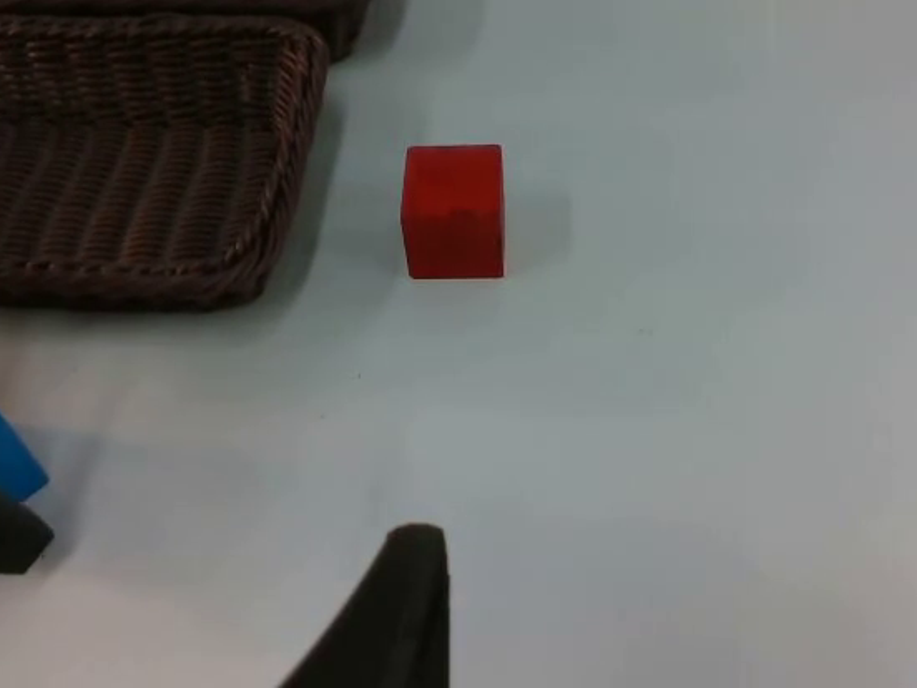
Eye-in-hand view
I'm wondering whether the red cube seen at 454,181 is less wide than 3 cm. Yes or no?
No
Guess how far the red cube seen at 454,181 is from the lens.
Roughly 19.4 in
